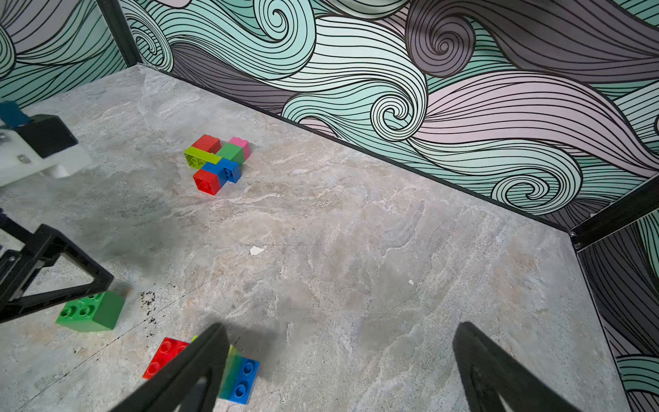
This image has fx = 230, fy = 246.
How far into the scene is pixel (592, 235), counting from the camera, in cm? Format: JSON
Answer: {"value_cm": 50.3}
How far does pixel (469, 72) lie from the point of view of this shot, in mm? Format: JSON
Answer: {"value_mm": 434}
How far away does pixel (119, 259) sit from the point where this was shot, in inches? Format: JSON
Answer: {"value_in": 12.6}
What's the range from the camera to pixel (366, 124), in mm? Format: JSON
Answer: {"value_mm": 560}
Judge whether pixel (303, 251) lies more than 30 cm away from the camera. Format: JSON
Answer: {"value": true}
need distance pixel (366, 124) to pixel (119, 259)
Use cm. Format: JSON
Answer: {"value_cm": 50.9}
